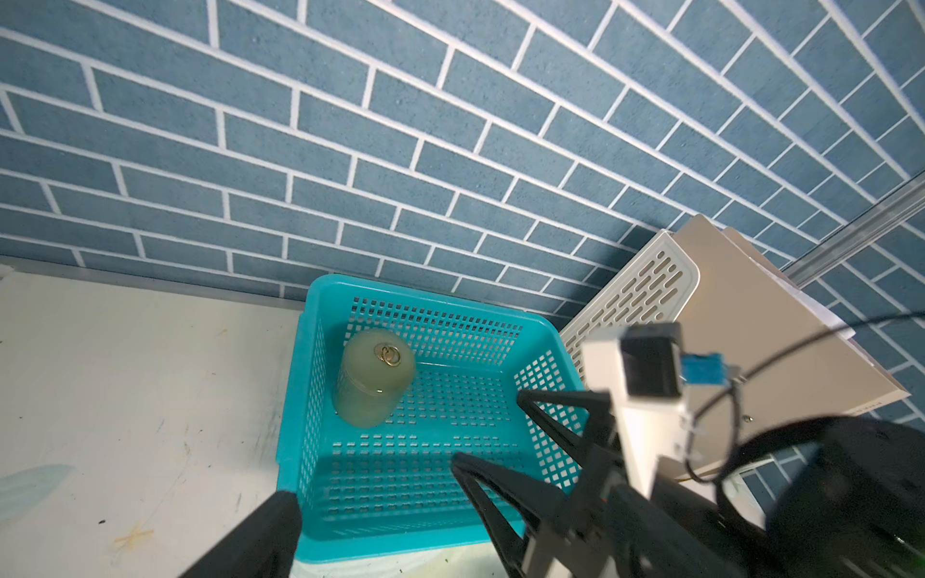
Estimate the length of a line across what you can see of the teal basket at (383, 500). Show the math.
Physical span ≈ 26.5 cm
Edges: (413, 550), (455, 298)
Span in the image = √((455 - 413)² + (550 - 298)²) = 255 px
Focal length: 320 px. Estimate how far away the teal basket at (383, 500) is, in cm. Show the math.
Depth = focal length × physical span / span in the image = 320 × 26.5 / 255 = 33.3 cm
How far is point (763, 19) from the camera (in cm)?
31.8
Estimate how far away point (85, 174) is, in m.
0.32
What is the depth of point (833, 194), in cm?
50.0
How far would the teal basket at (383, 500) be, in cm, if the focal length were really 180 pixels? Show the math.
Depth = focal length × physical span / span in the image = 180 × 26.5 / 255 = 18.7 cm
